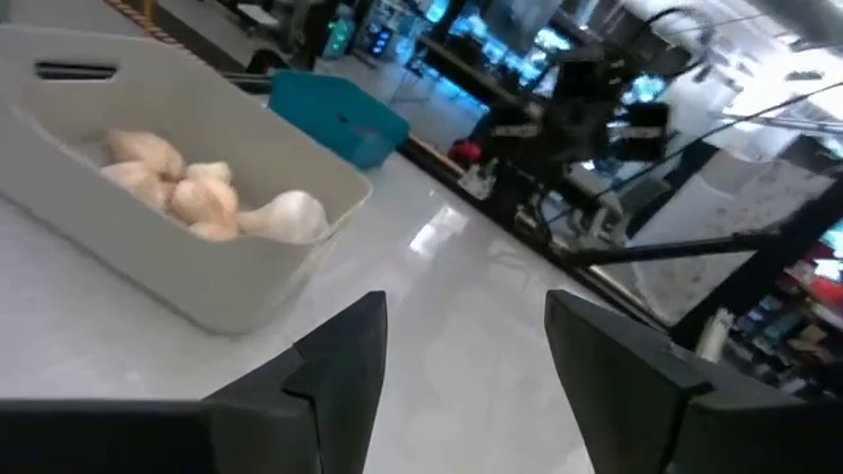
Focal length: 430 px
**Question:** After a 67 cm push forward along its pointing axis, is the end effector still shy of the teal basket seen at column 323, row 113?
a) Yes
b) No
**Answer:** b)

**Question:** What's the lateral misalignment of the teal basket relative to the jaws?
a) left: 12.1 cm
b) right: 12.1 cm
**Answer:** a)

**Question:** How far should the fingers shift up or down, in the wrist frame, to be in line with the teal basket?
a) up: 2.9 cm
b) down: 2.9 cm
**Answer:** a)

